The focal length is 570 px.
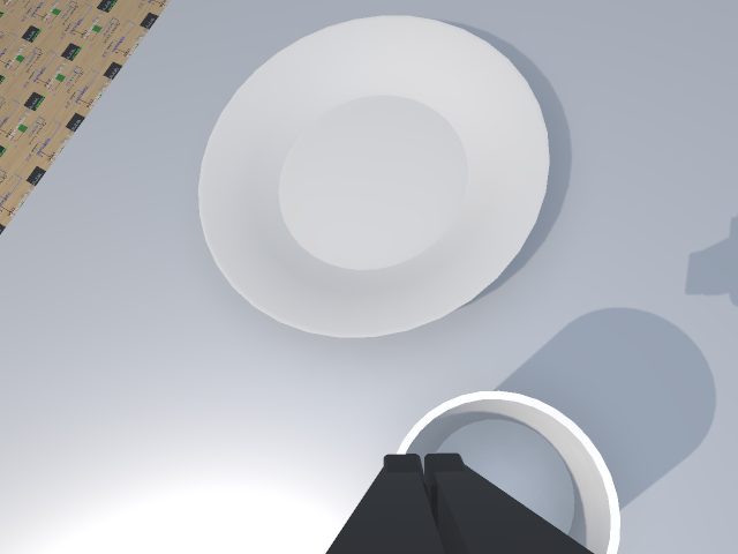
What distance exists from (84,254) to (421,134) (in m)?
0.245

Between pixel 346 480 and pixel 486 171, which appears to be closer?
pixel 346 480

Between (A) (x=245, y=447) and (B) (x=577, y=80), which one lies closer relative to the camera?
(A) (x=245, y=447)

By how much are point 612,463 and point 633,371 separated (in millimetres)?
49

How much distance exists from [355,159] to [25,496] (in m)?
0.292

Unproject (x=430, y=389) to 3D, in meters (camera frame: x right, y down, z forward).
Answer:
(0.034, 0.063, 0.319)

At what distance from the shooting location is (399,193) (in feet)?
1.169

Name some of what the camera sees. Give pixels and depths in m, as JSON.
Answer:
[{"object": "plate", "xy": [374, 177], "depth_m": 0.364}, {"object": "mug", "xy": [527, 461], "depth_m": 0.294}]

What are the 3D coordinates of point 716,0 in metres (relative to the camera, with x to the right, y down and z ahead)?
(0.216, -0.171, 0.356)

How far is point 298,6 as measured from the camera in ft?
1.398

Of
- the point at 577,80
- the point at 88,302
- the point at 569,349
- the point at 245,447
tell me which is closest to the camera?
the point at 569,349

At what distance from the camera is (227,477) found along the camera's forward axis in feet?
1.077

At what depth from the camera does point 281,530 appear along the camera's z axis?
1.027 ft

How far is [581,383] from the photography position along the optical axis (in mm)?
304

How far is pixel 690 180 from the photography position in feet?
1.065

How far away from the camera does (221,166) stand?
1.219 ft

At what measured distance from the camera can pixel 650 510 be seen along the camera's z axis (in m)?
0.279

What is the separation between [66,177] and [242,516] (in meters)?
0.277
